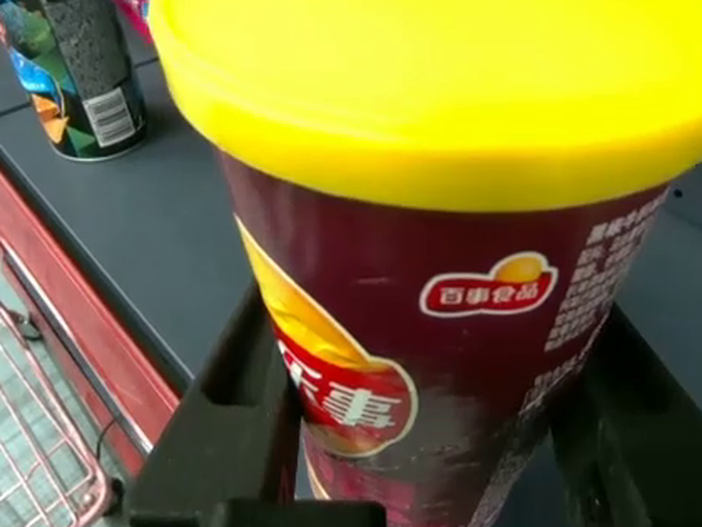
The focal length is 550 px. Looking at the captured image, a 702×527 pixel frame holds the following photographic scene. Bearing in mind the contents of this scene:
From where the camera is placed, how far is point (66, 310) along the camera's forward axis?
318 millimetres

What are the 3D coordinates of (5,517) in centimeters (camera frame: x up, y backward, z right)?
(-49.9, -110.0, -67.3)

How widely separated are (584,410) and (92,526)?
4.041ft

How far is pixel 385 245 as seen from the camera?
0.054 meters

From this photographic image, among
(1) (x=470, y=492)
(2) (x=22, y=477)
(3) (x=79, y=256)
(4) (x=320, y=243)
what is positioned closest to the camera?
(4) (x=320, y=243)

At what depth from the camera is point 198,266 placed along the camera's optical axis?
30.7cm

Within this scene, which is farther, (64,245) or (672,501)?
(64,245)

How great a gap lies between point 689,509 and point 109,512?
1.235 meters

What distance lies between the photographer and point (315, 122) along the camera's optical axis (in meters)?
0.046

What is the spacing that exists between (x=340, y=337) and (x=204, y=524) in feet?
0.092

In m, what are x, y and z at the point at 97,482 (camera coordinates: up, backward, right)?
(-0.430, -1.092, -0.492)

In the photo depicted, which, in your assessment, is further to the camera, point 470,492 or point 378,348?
point 470,492

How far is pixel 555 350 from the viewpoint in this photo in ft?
0.232

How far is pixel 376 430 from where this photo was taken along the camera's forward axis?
0.270 feet

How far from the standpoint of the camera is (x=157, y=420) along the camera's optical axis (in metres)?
0.267

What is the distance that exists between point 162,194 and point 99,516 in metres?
0.972

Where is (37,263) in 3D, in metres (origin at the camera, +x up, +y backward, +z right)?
(0.000, -0.336, -0.186)

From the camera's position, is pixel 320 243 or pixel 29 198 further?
pixel 29 198

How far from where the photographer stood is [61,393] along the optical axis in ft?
3.943

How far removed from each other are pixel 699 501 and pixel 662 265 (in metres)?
0.286

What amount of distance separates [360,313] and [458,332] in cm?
1.2

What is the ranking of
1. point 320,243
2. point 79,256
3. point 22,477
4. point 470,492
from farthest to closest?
point 22,477
point 79,256
point 470,492
point 320,243

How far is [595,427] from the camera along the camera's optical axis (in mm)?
81
